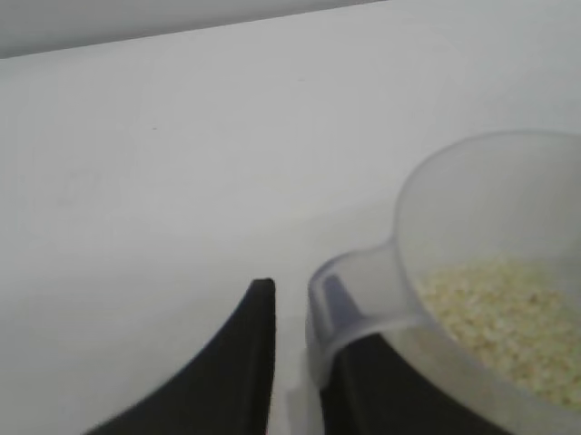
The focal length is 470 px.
**What is the depth value of the spot at pixel x=329, y=156? Give it in m. Tell me briefly.**
Approximately 0.234 m.

**What is the depth value of the spot at pixel x=9, y=329? Give it in m. Tell me briefly.**
Approximately 0.174 m.

**What is the depth value of the spot at pixel x=171, y=319? Give it in m. Tell me briefly.**
Approximately 0.174 m.

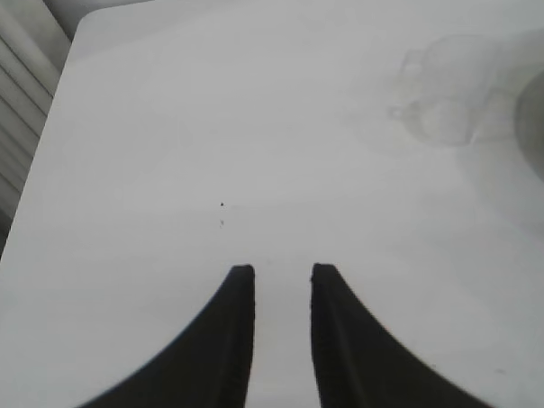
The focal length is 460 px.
**What is the depth value of the spot at pixel x=473, y=68? Give it in m. Tell me briefly.**
Approximately 0.471 m.

**What is the depth value of the spot at pixel x=512, y=15? Give it in m. Tell me briefly.**
Approximately 0.505 m.

**What is the depth value of the spot at pixel x=14, y=270? Give it in m. Tell me briefly.**
Approximately 0.432 m.

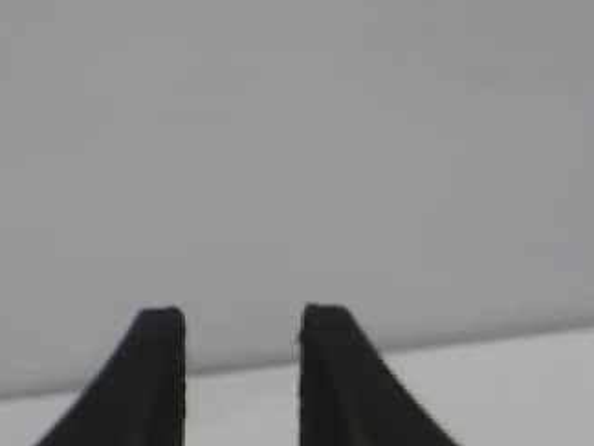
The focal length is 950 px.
**What is the depth value of the spot at pixel x=219, y=44? Give it in m. Tell me briefly.**
Approximately 0.451 m.

**What is the depth value of the spot at pixel x=52, y=28? Give it in m. Tell me briefly.**
Approximately 0.437 m.

**What is the depth value of the spot at pixel x=41, y=6? Give it in m. Tell me briefly.**
Approximately 0.430 m.

